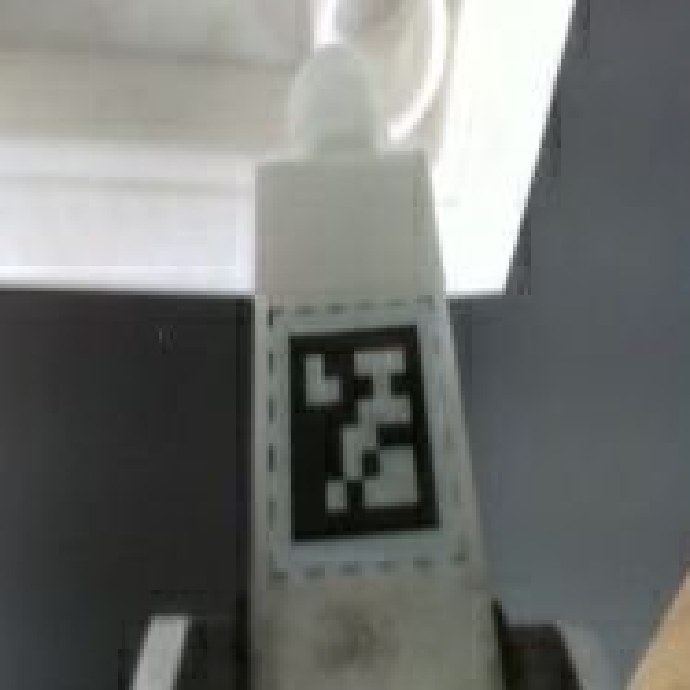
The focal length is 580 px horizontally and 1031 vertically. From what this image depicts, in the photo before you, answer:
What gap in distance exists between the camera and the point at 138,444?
0.236m

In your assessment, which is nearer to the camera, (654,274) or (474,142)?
(474,142)

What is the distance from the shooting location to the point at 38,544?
256 millimetres

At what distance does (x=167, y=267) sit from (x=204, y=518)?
0.111 metres

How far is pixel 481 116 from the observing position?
0.513 feet

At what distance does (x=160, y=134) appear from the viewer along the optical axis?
15.4cm

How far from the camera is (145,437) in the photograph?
0.768 ft

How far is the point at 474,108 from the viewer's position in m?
0.155

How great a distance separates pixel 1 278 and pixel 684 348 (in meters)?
0.247

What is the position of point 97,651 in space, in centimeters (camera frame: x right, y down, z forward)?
(-12.7, 8.9, 29.7)

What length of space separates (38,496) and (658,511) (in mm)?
284

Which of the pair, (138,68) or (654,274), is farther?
(654,274)

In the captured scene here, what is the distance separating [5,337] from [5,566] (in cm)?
8.6

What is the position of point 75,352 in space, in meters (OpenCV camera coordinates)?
(-0.099, 0.002, 0.213)

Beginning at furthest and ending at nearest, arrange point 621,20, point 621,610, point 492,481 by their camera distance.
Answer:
point 621,610 → point 492,481 → point 621,20

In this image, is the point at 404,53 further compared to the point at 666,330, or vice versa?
the point at 666,330

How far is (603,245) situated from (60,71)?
0.599 feet

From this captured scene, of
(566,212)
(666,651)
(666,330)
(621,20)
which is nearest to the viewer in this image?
(621,20)

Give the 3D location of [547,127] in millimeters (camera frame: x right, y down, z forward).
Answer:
(66, -40, 192)

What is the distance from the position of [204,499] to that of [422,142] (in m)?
0.141

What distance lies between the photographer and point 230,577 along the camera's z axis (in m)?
0.280

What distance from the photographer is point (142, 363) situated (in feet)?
0.714

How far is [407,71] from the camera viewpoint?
15.6 centimetres
